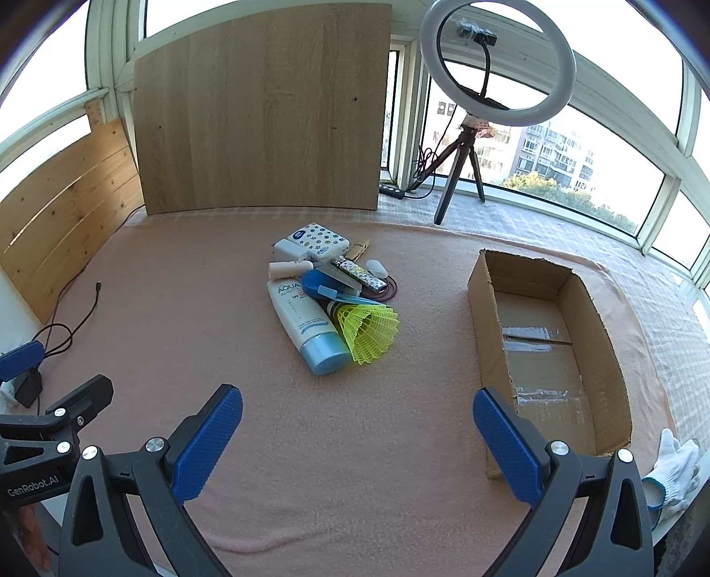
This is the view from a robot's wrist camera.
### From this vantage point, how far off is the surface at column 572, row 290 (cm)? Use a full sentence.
In this image, the depth of the surface at column 572, row 290 is roughly 30.1 cm.

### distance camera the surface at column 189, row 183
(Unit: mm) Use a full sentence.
In this image, the depth of the surface at column 189, row 183 is roughly 455 mm.

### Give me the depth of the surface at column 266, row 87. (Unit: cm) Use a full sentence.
The estimated depth of the surface at column 266, row 87 from the camera is 34.1 cm.

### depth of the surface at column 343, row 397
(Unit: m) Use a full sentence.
The camera is separated from the surface at column 343, row 397 by 0.253 m.

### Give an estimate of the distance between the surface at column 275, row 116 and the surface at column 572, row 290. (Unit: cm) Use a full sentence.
In the real scene, the surface at column 275, row 116 and the surface at column 572, row 290 are separated by 55.0 cm, point to point.

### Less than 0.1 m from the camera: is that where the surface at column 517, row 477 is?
yes

